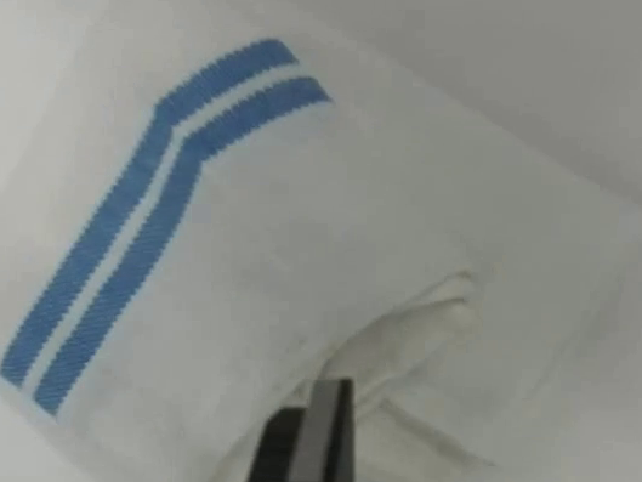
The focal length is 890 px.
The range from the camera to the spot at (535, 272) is 33.1 centimetres.
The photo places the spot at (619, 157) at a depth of 31.6 centimetres.
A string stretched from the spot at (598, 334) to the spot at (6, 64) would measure 23.1 centimetres.
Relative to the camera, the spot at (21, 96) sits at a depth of 30.7 centimetres.
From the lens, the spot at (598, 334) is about 34.0 centimetres away.
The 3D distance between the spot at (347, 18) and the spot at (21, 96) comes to 10.9 centimetres.
